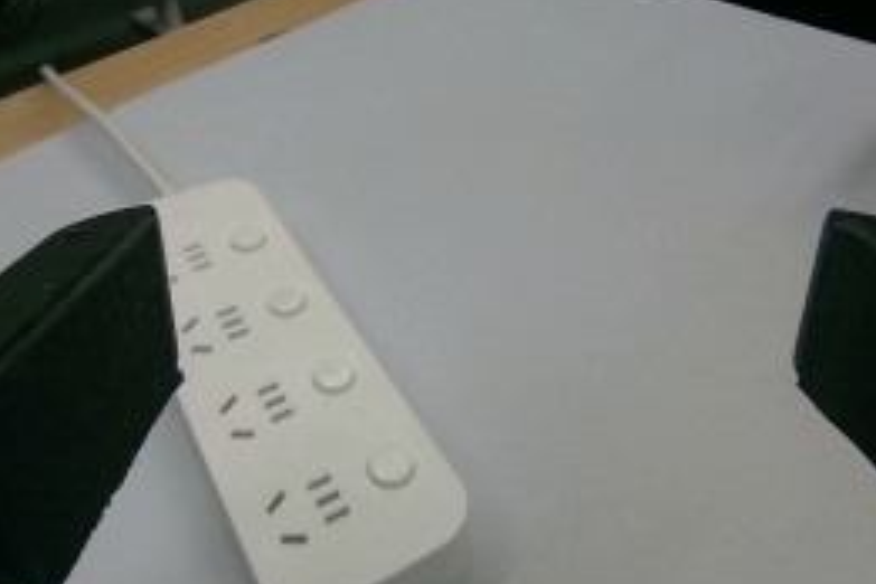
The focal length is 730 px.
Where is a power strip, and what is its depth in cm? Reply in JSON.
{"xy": [337, 481], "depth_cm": 23.1}
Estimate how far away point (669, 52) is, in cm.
50.4
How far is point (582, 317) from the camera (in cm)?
32.5
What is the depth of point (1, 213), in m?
0.371
